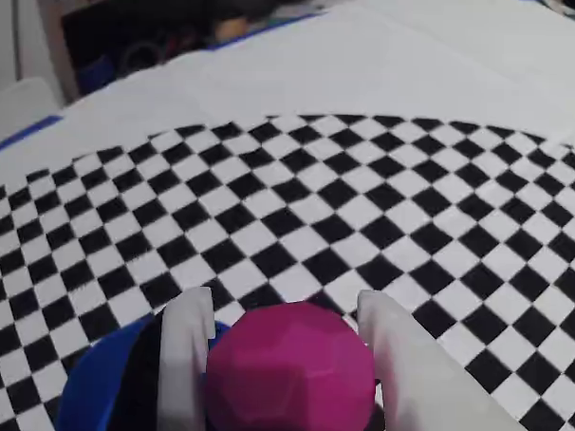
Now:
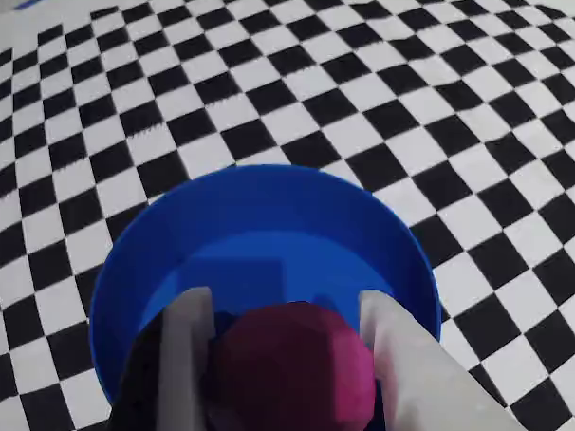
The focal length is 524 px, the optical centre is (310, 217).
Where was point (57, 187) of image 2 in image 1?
[19, 334]
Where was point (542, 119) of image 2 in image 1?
[410, 236]
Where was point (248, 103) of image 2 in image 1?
[158, 260]
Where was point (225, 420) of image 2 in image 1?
on the gripper
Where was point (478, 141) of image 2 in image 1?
[349, 268]
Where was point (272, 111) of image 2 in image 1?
[178, 265]
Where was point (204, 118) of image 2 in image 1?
[125, 274]
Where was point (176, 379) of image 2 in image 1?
on the gripper
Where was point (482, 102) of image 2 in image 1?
[353, 231]
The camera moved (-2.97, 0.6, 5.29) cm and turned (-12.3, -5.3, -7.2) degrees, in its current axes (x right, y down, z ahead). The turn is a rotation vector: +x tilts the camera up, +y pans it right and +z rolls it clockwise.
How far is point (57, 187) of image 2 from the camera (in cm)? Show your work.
Same point in image 1: (19, 334)
Lens distortion: too large to triangulate
Estimated depth ≈ 21.8 cm
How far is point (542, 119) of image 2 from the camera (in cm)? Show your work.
Same point in image 1: (410, 236)
Lens distortion: too large to triangulate
Estimated depth ≈ 23.3 cm
